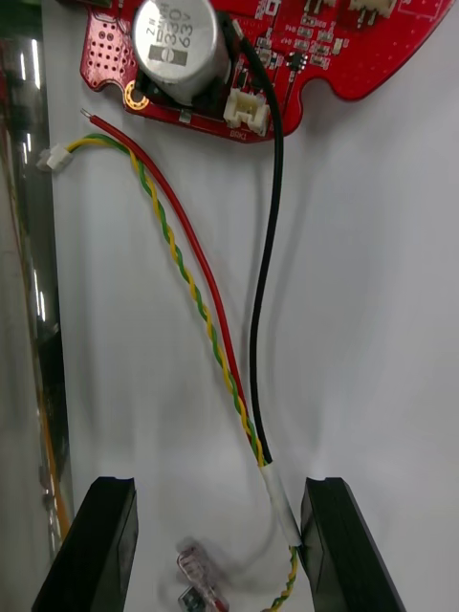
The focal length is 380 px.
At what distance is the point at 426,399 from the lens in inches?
4.28

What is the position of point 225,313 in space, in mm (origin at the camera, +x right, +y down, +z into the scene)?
(1, 2, 103)

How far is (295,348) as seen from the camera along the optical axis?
10.5cm

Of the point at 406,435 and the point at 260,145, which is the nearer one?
the point at 260,145

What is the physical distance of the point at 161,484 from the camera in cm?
11.8

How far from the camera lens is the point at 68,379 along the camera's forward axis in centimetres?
10.9

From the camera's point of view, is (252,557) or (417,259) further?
(252,557)

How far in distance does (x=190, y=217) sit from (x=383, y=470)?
9.5 centimetres

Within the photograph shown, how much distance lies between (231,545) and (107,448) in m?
0.05

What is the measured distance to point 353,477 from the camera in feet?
0.38

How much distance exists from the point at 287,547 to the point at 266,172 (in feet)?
0.39

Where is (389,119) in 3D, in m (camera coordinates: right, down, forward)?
(0.040, -0.045, 0.090)

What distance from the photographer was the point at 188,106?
0.260 feet

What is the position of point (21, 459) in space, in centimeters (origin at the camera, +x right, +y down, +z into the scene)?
(-5.5, 4.2, 10.3)

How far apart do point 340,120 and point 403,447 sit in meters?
0.09

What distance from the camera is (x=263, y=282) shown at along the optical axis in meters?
0.10

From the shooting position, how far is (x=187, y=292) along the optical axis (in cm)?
10.2

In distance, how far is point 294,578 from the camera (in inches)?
4.86

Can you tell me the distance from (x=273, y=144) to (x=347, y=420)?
3.13 inches

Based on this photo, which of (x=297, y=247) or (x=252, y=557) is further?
(x=252, y=557)
